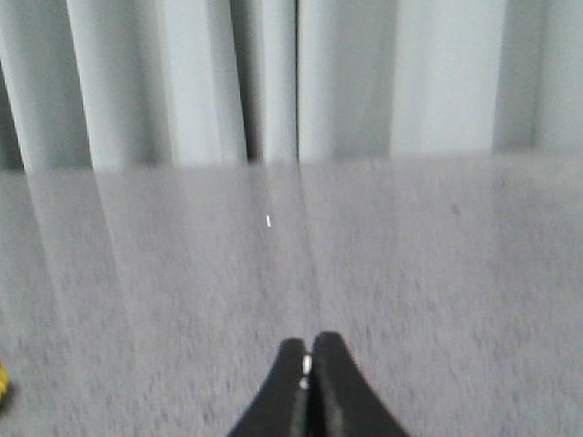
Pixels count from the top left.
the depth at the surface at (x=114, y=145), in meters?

0.723

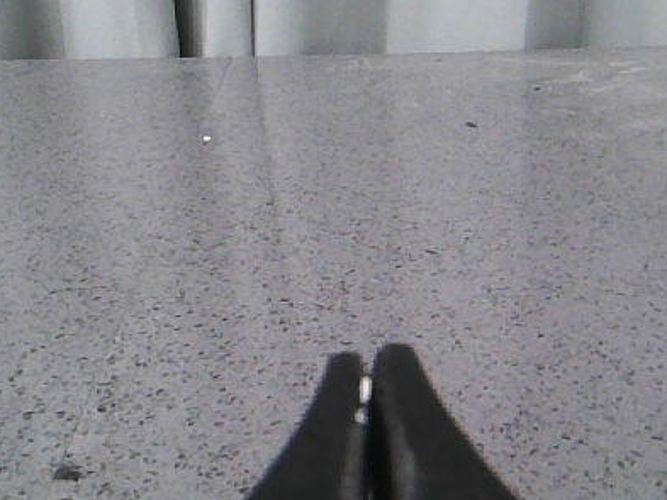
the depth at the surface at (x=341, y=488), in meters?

0.081

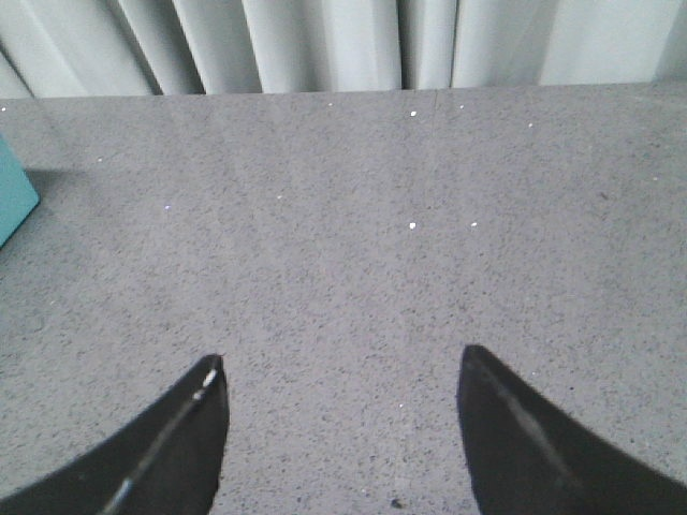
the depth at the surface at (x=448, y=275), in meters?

0.456

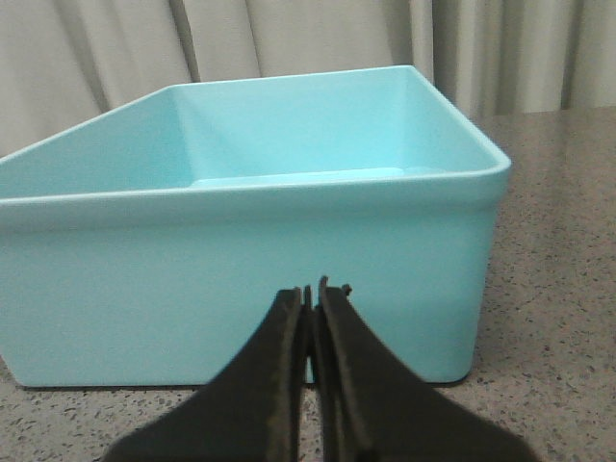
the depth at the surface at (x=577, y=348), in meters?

0.224

